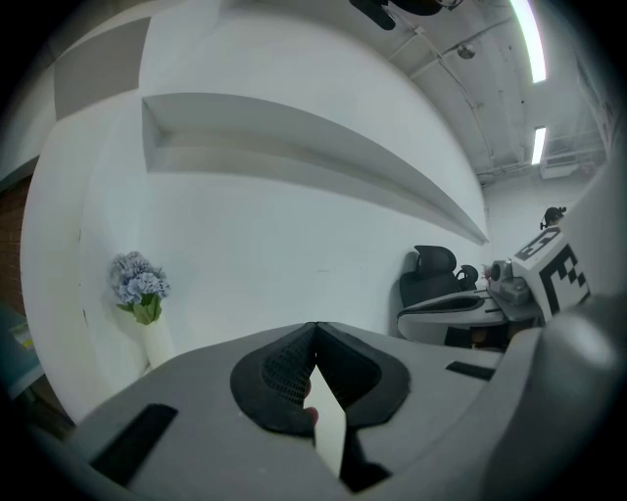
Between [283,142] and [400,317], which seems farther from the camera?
[283,142]

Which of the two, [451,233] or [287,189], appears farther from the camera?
[451,233]

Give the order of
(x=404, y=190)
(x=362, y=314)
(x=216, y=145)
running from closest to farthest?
(x=216, y=145) → (x=362, y=314) → (x=404, y=190)

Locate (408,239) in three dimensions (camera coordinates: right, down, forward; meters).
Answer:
(0.482, -0.057, 0.677)

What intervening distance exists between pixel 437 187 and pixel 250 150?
0.860m

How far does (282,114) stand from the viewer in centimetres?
29.3

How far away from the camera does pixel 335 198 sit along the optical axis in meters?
0.494

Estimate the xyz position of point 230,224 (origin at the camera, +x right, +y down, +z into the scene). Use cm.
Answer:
(-21.8, -6.8, 35.5)

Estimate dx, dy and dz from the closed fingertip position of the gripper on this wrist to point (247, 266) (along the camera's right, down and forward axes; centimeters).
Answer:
(-18.5, -1.0, 26.3)

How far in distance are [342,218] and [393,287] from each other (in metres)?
0.400

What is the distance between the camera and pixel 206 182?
12.73 inches

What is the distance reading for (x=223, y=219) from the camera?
0.347 meters

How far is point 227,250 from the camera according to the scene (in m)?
0.352

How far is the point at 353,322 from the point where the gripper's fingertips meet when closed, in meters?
0.482

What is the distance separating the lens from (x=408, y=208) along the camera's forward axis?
690 millimetres

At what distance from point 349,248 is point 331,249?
0.242 feet

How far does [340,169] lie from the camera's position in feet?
1.656

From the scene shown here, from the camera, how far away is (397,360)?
0.052 metres

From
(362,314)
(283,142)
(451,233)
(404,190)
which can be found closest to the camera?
(283,142)

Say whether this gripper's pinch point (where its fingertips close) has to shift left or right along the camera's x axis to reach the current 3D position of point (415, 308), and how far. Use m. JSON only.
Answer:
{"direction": "right", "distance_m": 0.104}

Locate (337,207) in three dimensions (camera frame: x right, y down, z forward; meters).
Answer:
(0.083, -0.148, 0.497)

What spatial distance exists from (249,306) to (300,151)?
20.03 inches

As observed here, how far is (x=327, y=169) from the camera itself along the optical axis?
482mm

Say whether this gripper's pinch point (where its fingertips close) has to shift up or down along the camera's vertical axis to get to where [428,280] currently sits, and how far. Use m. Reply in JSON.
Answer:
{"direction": "down", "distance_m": 0.098}

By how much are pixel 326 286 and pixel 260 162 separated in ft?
1.432

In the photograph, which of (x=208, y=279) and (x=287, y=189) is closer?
(x=208, y=279)

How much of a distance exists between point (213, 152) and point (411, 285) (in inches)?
34.74
